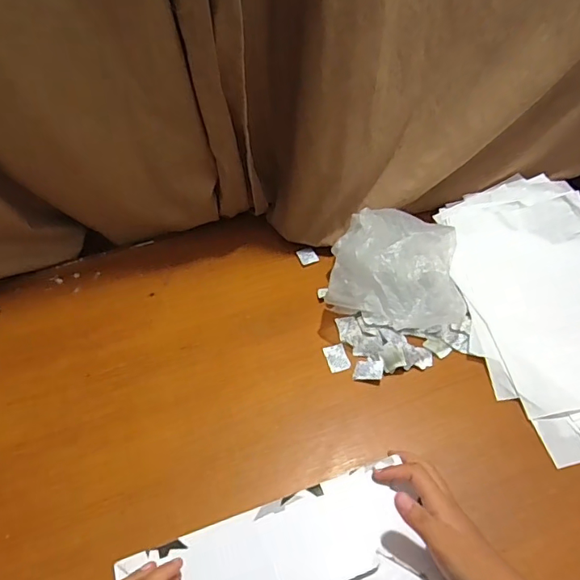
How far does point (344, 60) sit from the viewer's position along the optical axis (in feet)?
1.857

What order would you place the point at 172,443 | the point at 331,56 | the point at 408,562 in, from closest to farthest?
the point at 408,562 < the point at 331,56 < the point at 172,443

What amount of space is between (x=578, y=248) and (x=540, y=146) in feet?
0.652

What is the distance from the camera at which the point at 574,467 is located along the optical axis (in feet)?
1.865

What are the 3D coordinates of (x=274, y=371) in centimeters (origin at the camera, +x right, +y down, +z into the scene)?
(-2.2, 11.3, 67.2)

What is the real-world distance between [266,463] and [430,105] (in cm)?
54.6

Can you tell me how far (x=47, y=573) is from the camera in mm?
517

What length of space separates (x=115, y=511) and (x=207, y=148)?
48.4 centimetres

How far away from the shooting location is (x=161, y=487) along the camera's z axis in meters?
0.588

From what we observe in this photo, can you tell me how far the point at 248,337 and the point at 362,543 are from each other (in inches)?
13.30

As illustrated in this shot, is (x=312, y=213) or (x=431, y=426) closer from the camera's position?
(x=431, y=426)

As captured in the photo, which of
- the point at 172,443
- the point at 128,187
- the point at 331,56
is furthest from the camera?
the point at 128,187

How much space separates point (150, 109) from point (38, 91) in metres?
0.129

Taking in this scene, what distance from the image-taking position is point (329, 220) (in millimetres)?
760

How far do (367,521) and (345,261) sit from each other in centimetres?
33.6

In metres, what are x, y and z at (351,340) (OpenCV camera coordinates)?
(0.089, 0.072, 0.695)

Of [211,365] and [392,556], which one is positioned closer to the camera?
[392,556]

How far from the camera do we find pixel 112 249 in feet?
2.729

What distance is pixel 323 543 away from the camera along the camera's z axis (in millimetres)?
435

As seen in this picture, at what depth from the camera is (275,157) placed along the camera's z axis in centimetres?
74.0

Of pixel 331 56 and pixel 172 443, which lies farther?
pixel 172 443

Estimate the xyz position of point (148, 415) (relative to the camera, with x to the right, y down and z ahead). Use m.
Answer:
(-0.187, 0.166, 0.640)

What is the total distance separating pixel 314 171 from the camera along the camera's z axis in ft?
2.252
